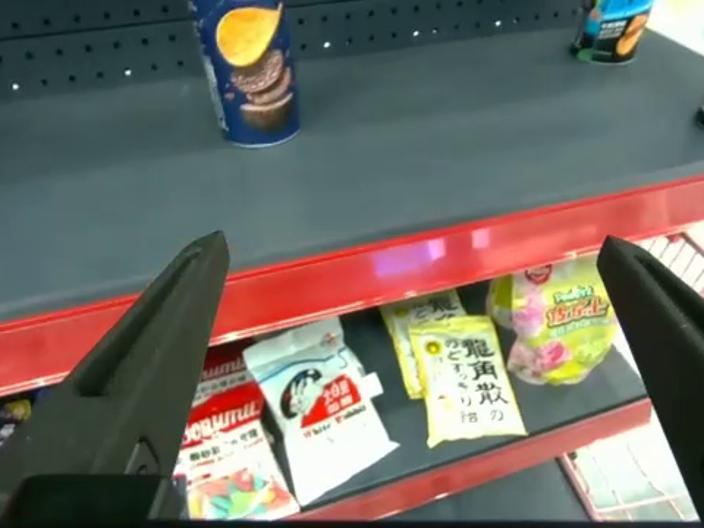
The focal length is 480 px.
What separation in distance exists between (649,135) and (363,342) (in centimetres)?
48.9

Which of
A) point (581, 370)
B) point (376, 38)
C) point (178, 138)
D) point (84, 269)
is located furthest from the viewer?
point (581, 370)

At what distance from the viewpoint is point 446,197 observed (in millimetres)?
324

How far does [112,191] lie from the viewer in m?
0.358

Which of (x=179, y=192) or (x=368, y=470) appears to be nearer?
(x=179, y=192)

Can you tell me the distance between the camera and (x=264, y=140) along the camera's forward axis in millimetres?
389

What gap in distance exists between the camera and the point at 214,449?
60.3 cm

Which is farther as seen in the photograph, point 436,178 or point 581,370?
point 581,370

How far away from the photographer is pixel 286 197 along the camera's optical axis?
33.6cm

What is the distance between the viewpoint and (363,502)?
1.940ft

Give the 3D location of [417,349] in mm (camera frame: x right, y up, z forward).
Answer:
(96, -126, 700)

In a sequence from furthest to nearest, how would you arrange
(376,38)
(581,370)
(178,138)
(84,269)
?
1. (581,370)
2. (376,38)
3. (178,138)
4. (84,269)

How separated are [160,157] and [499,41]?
0.394 meters

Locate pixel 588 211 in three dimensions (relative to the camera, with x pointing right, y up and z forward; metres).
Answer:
(0.165, 0.036, 0.327)

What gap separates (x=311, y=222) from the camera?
0.312m

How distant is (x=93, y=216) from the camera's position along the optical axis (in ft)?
1.102

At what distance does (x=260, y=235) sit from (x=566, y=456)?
94.6 centimetres

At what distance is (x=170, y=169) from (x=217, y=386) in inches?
15.44

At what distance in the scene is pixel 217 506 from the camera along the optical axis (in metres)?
0.577

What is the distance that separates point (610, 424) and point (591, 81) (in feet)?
1.541

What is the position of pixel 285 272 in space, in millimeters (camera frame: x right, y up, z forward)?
(-39, -5, 292)

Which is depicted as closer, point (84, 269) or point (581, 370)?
point (84, 269)

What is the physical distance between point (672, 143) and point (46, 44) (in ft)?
1.798
